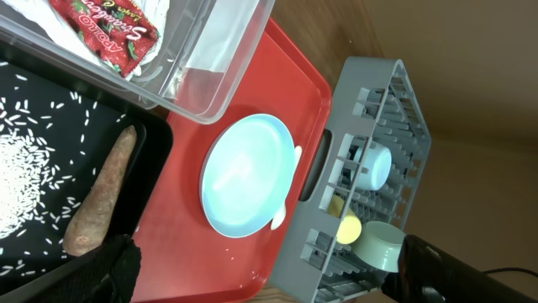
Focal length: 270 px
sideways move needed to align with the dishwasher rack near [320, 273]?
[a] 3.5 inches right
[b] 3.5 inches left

a

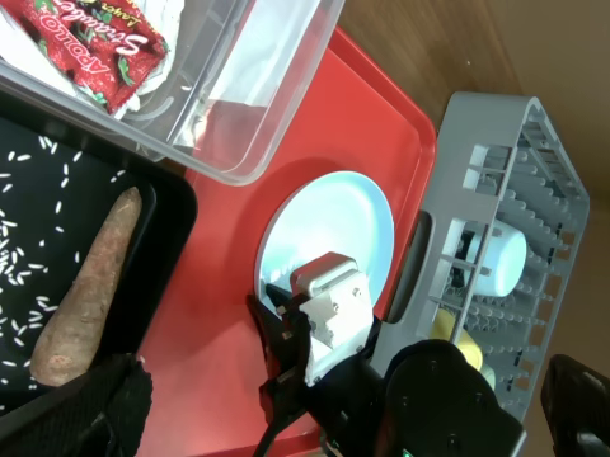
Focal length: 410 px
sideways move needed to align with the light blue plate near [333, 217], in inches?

0.5 inches left

